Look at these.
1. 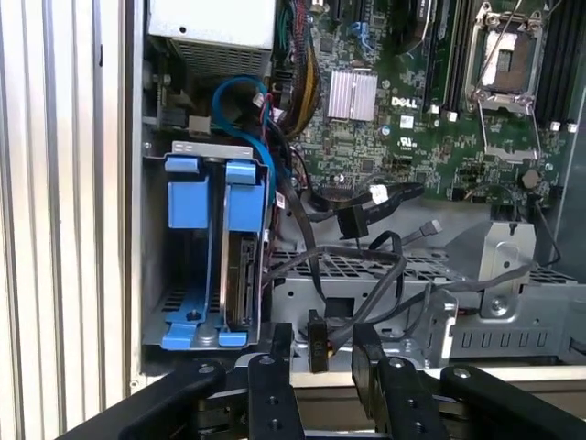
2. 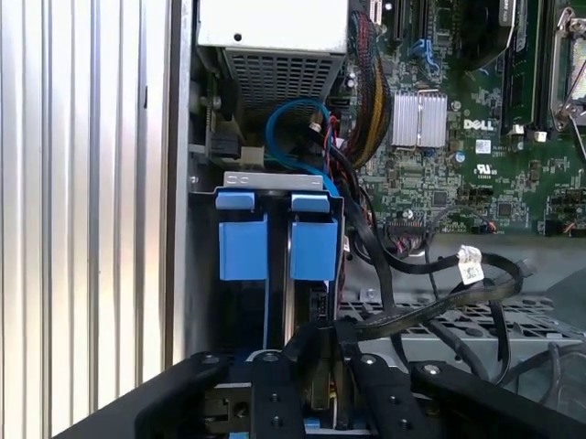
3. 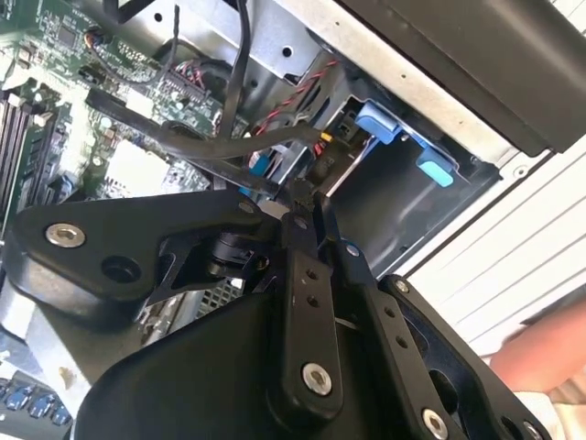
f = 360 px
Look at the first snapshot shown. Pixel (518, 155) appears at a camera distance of 34.3 centimetres.
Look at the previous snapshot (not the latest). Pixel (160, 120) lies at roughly 31.1 centimetres from the camera.
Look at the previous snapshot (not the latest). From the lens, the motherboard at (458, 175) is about 30.3 centimetres away.
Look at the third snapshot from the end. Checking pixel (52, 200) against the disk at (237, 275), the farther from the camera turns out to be pixel (52, 200).
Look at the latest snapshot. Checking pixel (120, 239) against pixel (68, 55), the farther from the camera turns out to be pixel (68, 55).
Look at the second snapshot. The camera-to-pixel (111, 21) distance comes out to 30.4 centimetres.
